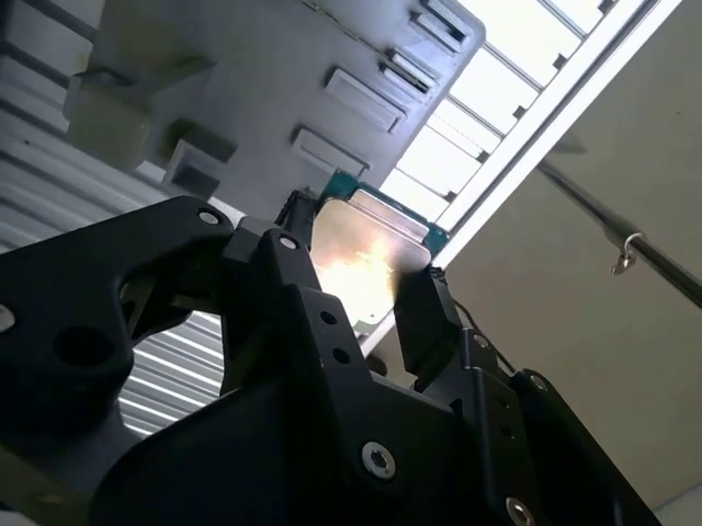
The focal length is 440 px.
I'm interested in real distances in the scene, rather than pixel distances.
<question>How far is the spot at (533,334) away from the spot at (534,158)?</question>
<answer>1311 millimeters</answer>
<question>What is the depth value of the spot at (533,334)?</question>
<answer>1501 millimeters</answer>
<question>How far away from the viewer does the spot at (615,366) sit?</question>
<answer>1588 millimeters</answer>
<question>Give me the direct distance from the spot at (250,223) to the spot at (604,105).</question>
<answer>1258 millimeters</answer>
